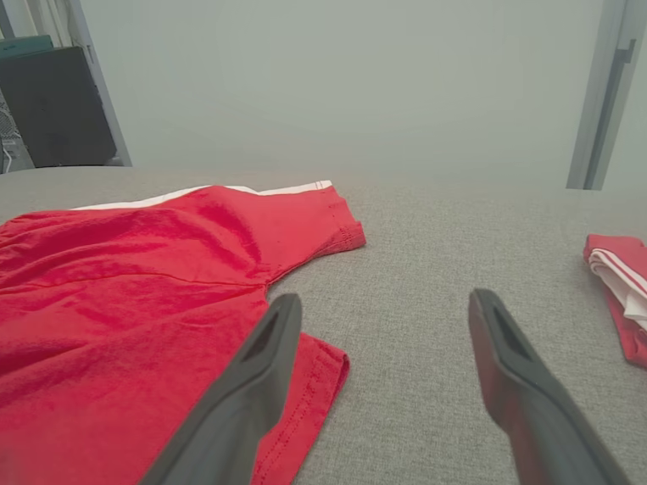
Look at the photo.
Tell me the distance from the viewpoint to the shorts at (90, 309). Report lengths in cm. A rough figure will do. 29
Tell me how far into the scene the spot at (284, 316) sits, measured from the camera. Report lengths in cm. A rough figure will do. 10
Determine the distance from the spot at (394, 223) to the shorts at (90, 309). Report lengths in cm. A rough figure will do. 25
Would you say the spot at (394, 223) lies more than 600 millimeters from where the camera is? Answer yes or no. No
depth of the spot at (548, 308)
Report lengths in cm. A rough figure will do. 26
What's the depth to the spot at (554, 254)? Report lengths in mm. 312
